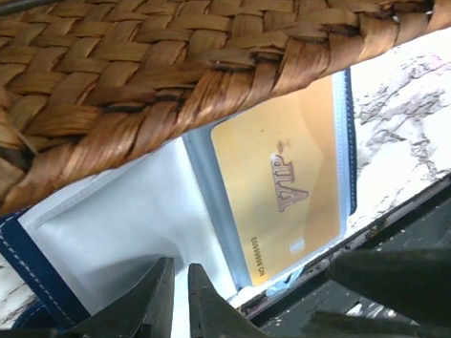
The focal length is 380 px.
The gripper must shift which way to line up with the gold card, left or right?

right

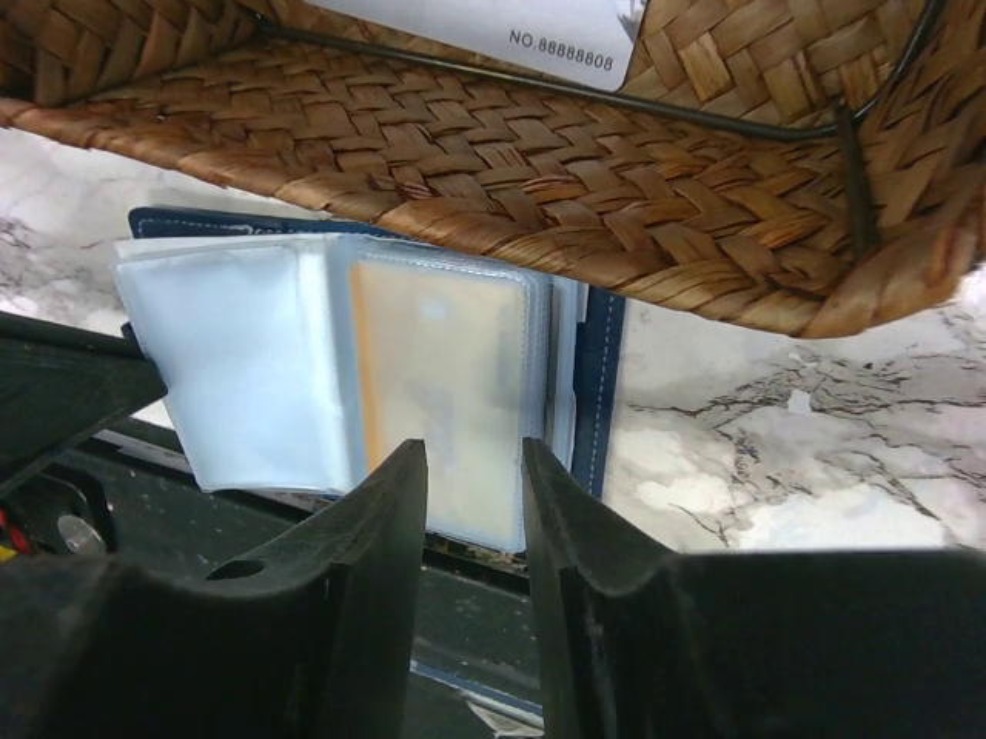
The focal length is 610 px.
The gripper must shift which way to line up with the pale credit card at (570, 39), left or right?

right

